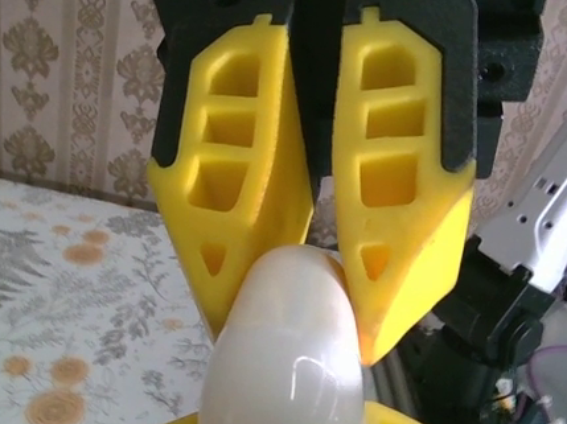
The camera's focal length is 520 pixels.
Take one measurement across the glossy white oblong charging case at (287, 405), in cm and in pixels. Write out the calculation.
Physical size ≈ 2.2 cm
Endpoints: (201, 405), (364, 405)
Size in the image = 364 − 201 = 163 px
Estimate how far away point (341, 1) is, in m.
0.120
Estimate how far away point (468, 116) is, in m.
0.092
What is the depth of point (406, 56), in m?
0.100
